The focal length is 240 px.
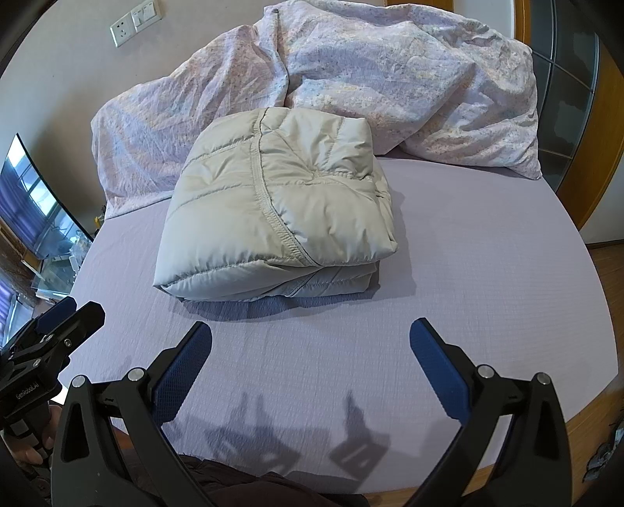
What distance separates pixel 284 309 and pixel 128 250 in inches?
14.51

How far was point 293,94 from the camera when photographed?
412 millimetres

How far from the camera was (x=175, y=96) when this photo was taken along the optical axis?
349 millimetres

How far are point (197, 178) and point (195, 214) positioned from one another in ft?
0.217

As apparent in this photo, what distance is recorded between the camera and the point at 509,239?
0.955ft

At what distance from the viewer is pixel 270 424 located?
196 millimetres

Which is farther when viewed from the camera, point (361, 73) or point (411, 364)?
point (361, 73)

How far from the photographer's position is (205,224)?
0.225m

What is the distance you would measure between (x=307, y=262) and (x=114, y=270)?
42.1 cm

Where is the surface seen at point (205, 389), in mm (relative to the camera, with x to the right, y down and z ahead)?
(-116, 150, 216)

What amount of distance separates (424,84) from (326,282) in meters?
0.433

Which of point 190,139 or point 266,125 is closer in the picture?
point 266,125

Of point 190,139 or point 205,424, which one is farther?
point 190,139

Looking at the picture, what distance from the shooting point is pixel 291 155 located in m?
0.252

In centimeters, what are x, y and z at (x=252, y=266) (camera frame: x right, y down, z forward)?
(-5.1, 1.1, 20.7)

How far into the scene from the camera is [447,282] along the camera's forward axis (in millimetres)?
264

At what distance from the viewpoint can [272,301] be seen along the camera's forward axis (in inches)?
11.21

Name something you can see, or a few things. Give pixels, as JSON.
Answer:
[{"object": "socket plate", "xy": [121, 31]}]
